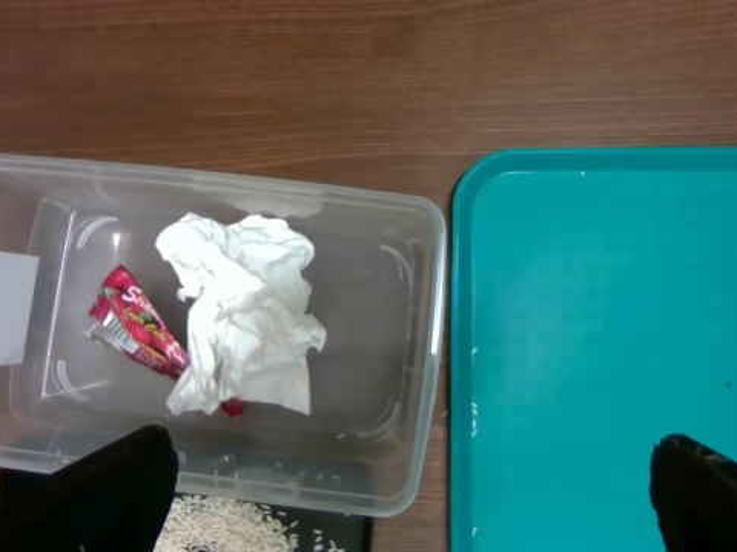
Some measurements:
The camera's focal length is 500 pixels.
**Which one is more distant from the lens: the spot at [54, 319] or the spot at [180, 238]?**
The spot at [54, 319].

**how far is it the spot at [275, 256] to the spot at [40, 431]
(Unit: cm) Round it.**
22 centimetres.

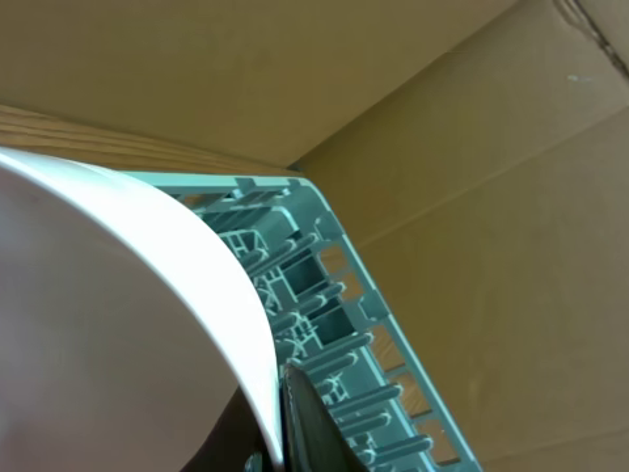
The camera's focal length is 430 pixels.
**Which one is more distant from the lens: the spot at [191, 45] or the spot at [475, 314]?**
The spot at [475, 314].

**how far is it the spot at [109, 25] to the spot at [475, 314]
(Unit: cm) Round it.**
57 centimetres.

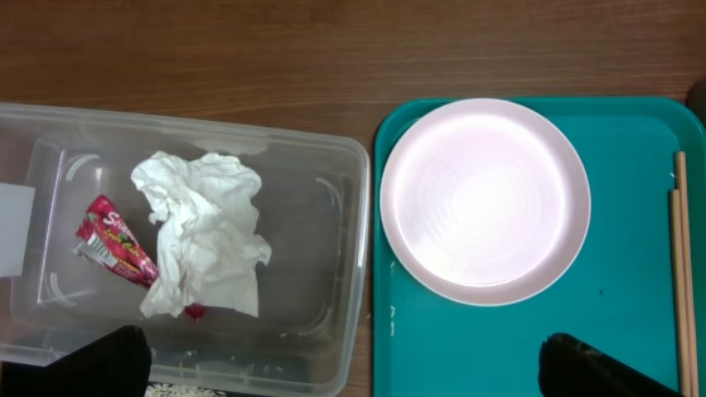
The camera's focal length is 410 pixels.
**Which one is more distant from the lens: the spot at [235, 135] or the spot at [566, 127]?**
The spot at [566, 127].

**how far is it the spot at [594, 17] to the spot at [235, 135]
(Unit: cm) Round it.**
37 centimetres.

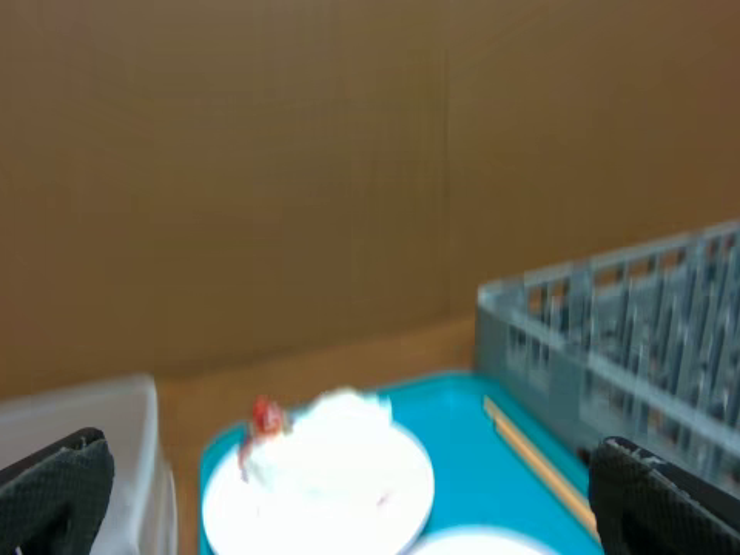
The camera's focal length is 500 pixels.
**Which one is more distant from the lens: the spot at [36, 521] or the spot at [53, 232]?**
The spot at [53, 232].

**how far is it the spot at [608, 318] to the spot at [654, 252]
(Unit: cm) Round it.**
10 centimetres.

